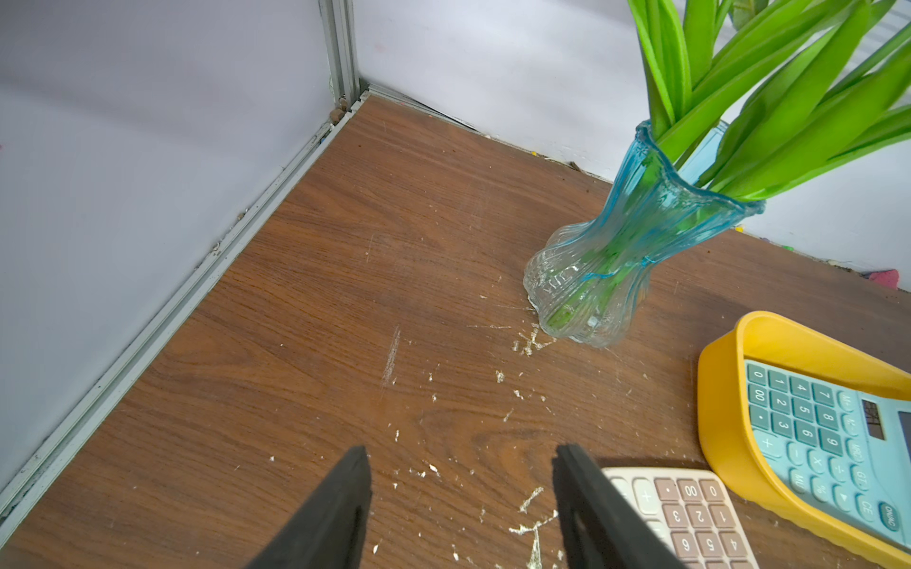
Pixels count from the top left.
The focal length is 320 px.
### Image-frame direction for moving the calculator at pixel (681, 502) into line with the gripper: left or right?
Left.

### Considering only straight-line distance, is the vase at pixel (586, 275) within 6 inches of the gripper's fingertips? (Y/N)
N.

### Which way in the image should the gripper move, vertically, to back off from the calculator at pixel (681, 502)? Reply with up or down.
Up.

